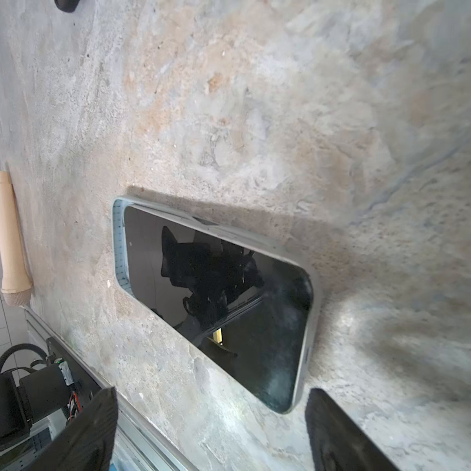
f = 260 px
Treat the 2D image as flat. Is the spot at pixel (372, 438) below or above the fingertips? In the 2D image, the spot at pixel (372, 438) is below the fingertips.
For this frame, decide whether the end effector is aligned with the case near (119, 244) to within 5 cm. Nope.
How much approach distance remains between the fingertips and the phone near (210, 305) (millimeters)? Close to 56 mm.
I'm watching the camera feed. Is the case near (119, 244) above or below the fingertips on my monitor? In the photo, the case near (119, 244) is above the fingertips.
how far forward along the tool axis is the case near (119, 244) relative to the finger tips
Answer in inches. Approx. 5.4 in.
